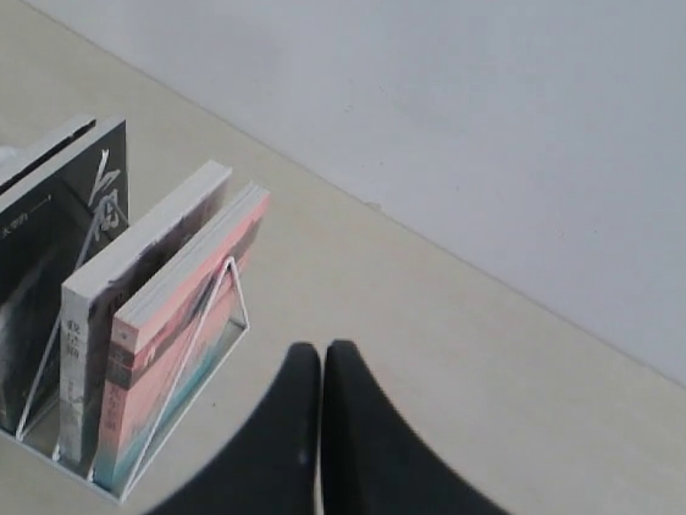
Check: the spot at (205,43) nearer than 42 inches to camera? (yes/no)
yes
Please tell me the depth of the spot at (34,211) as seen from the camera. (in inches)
around 14.8 inches
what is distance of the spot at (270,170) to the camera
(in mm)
around 792 millimeters
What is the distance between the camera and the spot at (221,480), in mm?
around 72 millimeters
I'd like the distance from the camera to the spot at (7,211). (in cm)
around 34.9 centimeters
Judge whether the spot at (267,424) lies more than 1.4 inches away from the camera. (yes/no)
yes
